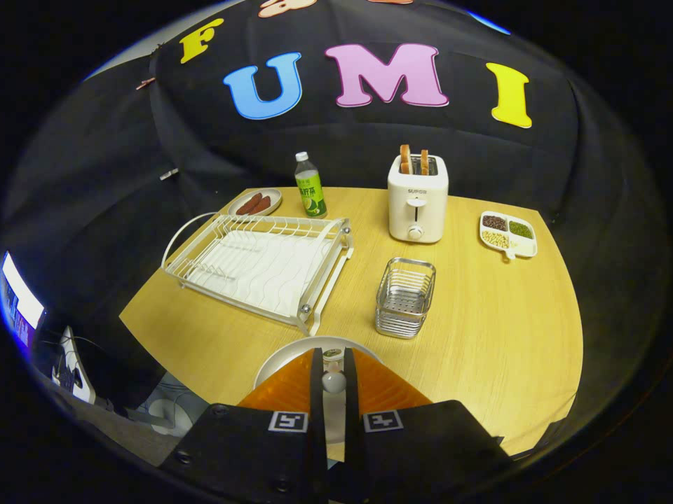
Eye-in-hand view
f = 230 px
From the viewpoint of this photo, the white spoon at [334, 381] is 10 centimeters away.
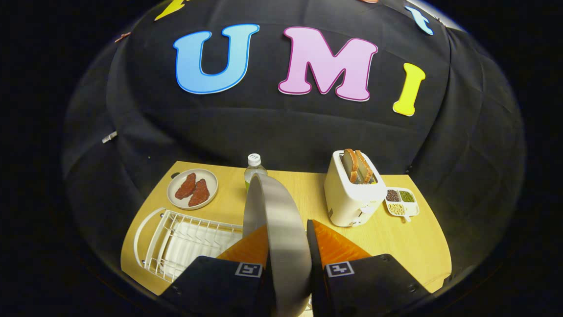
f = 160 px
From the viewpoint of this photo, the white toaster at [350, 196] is 33 centimeters away.
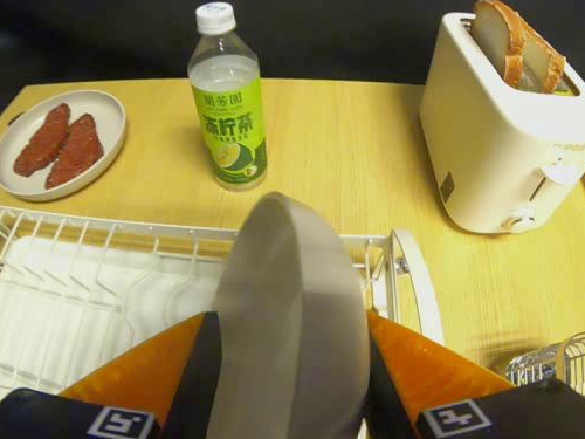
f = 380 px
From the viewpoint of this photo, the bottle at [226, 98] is 29 centimeters away.
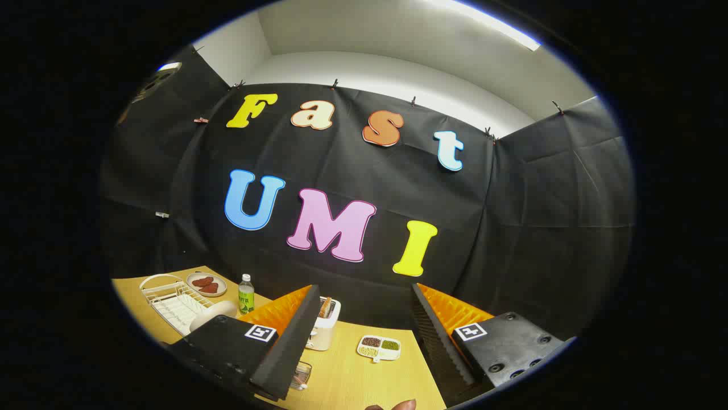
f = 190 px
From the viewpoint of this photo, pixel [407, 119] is 88 centimeters away.
